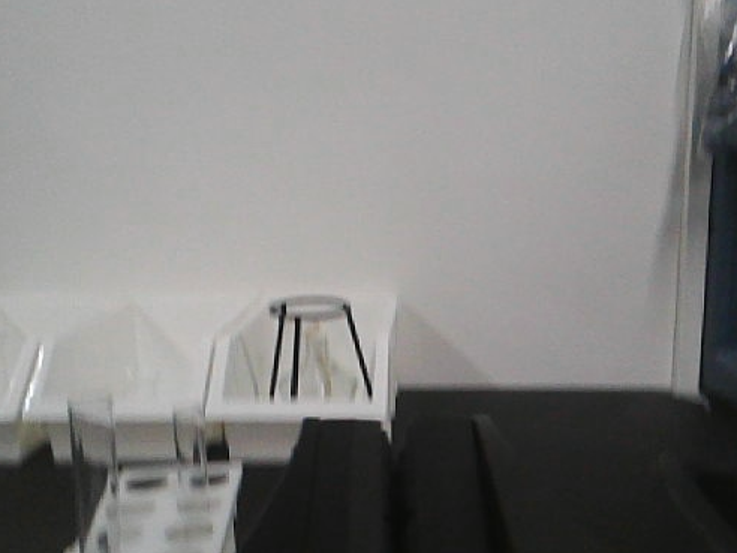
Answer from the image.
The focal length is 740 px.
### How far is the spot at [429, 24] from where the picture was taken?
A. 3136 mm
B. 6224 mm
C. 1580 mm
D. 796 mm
D

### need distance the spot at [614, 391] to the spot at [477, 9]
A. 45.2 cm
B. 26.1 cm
A

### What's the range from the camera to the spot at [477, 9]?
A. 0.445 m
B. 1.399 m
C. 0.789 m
C

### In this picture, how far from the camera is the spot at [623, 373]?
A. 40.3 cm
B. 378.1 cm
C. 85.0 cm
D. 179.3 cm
C

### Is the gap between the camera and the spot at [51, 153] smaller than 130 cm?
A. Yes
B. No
A

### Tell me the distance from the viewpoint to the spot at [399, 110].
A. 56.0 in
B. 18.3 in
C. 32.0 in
C

